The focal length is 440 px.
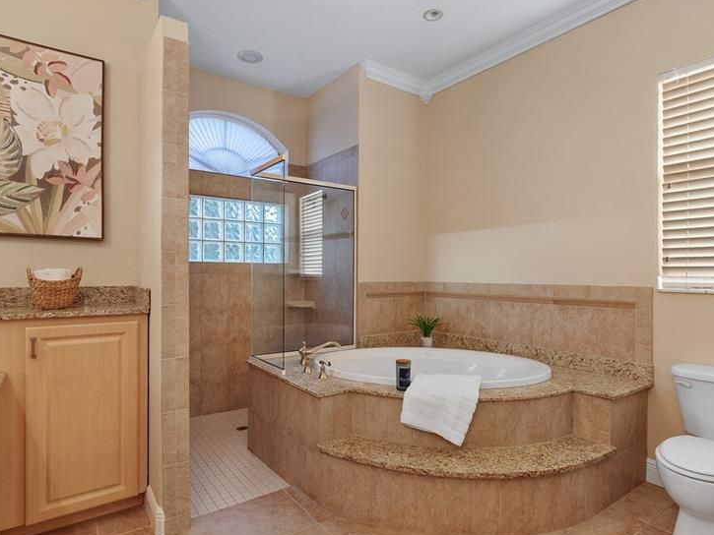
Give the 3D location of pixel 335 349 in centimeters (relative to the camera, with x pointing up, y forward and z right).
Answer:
(-61, 326, -17)

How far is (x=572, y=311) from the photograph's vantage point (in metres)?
2.85

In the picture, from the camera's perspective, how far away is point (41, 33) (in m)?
2.17

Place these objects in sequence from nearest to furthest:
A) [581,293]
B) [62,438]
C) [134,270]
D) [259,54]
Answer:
[62,438] → [134,270] → [581,293] → [259,54]

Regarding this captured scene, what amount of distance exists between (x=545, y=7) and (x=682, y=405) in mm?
2435

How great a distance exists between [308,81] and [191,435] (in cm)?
301

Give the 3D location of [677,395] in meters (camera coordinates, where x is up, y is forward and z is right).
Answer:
(-0.67, 2.34, 1.65)

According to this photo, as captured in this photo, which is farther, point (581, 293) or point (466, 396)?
point (581, 293)

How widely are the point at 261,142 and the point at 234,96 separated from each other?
45 centimetres

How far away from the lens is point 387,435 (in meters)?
2.29

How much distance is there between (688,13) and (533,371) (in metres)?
2.12

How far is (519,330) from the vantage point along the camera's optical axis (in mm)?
3146

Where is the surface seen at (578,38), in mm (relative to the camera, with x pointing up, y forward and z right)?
(1453, 2863, 1400)

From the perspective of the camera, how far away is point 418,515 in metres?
2.03

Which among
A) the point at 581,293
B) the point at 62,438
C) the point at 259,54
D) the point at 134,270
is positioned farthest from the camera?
the point at 259,54

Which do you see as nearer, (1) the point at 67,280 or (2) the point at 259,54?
(1) the point at 67,280

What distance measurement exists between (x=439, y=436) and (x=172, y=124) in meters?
1.95

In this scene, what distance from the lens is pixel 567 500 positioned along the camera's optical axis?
210 cm

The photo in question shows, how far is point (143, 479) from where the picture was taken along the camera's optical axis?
2.09 meters

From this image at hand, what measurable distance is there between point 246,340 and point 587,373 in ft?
8.42

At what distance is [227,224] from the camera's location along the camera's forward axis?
3.67m

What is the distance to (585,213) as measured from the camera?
9.19 ft

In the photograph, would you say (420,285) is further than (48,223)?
Yes
